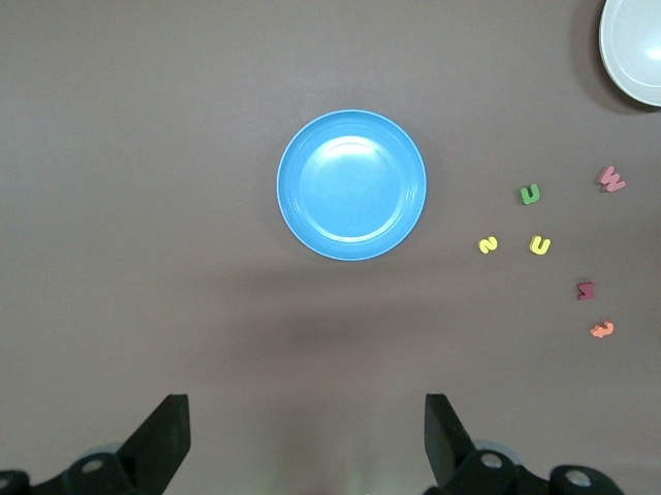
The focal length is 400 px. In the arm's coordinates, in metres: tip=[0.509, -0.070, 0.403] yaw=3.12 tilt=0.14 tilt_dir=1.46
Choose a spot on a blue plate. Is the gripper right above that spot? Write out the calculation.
Blue plate: pixel (352, 179)
Spot straight below the gripper: (329, 231)
Gap right in the image ≈ 0.033 m
Gap up in the image ≈ 0.070 m
Image right, in the arm's axes = (cos(yaw), sin(yaw)) = (cos(3.12), sin(3.12)) = (-1.000, 0.022)
Image up, in the arm's axes = (-sin(yaw), cos(yaw)) = (-0.022, -1.000)
Move = gap right × image right + gap up × image up = 0.033 × (-1.000, 0.022) + 0.070 × (-0.022, -1.000) = (-0.035, -0.069) m
New position = tip + move = (0.509, -0.070) + (-0.035, -0.069) = (0.474, -0.139) m
Length of the move = √((-0.035)² + (-0.069)²) = 0.077 m
Lined up (within 0.02 m)? 0.077 ≥ 0.02, so no
